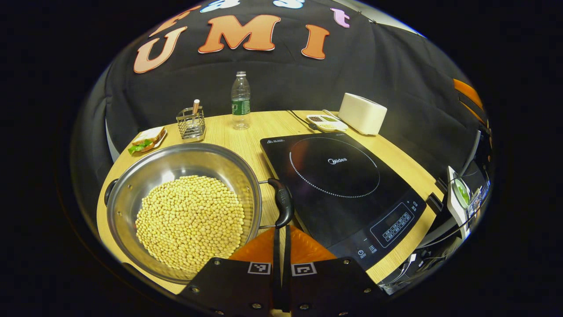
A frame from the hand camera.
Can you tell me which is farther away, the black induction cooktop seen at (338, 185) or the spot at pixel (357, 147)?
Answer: The spot at pixel (357, 147).
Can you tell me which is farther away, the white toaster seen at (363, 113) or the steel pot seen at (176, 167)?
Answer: The white toaster.
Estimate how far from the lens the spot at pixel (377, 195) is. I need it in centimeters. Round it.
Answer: 20 centimeters.
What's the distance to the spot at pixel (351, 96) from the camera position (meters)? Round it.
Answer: 0.51 meters.
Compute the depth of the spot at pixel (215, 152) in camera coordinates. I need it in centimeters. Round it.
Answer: 23 centimeters.
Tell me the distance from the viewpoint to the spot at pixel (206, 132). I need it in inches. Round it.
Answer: 18 inches.
